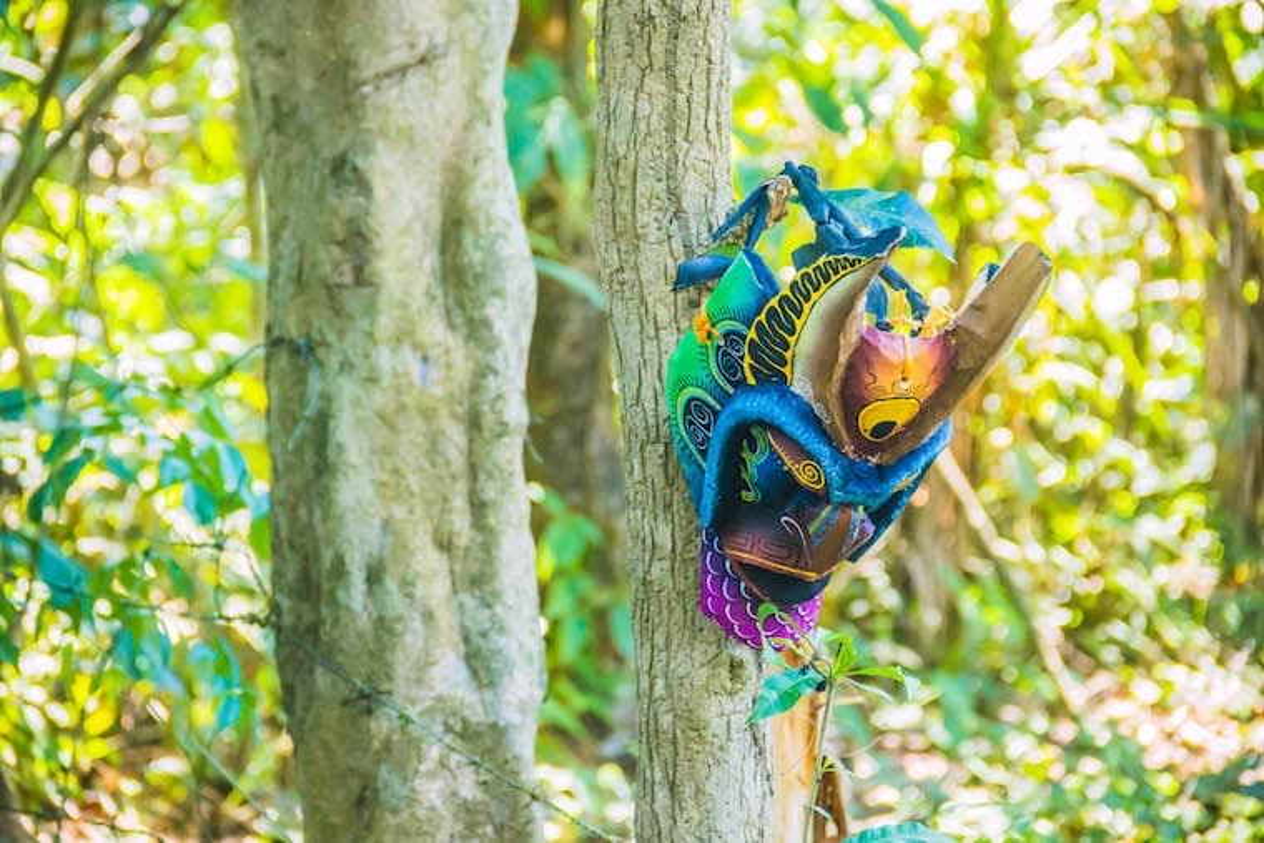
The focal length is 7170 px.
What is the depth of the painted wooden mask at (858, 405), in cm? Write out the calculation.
Edge pixels: (937, 226), (700, 606)
Actual size ≈ 34.0 cm
Apparent size = √((937 - 700)² + (606 - 226)²) = 448 px
Depth = focal length × actual size / apparent size = 7170 × 34.0 / 448 = 544.2 cm
